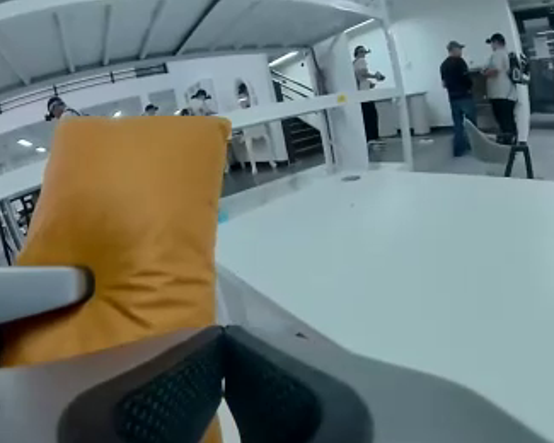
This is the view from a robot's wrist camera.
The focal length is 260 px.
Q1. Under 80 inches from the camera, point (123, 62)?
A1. Yes.

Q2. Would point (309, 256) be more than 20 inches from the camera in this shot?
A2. No.

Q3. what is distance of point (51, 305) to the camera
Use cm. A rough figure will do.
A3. Approximately 11 centimetres.

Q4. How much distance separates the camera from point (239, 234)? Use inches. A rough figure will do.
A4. Approximately 22 inches.

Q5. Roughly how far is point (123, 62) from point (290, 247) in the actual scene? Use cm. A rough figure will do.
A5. Approximately 116 centimetres.

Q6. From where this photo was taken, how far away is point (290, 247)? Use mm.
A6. Approximately 448 millimetres.

